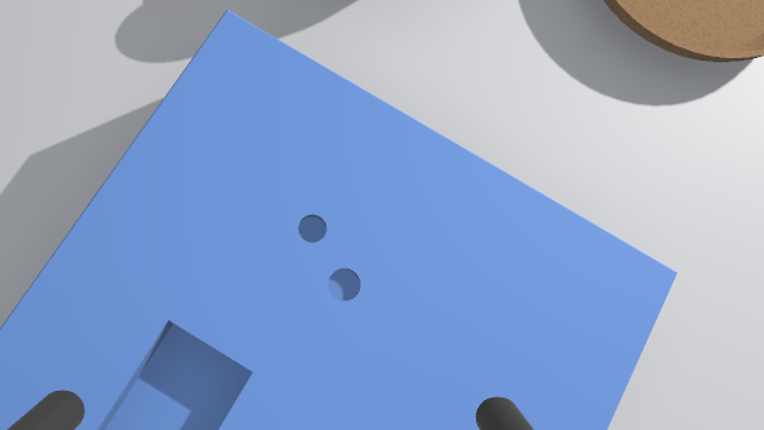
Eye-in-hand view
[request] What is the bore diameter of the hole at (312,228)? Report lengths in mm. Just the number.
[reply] 9
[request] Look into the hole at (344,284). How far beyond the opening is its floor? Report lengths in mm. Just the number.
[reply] 3
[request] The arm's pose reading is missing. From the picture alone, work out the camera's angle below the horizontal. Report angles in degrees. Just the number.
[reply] 77
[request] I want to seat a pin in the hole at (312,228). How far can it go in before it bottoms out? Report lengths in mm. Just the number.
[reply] 4
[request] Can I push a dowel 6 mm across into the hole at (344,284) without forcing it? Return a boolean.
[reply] true
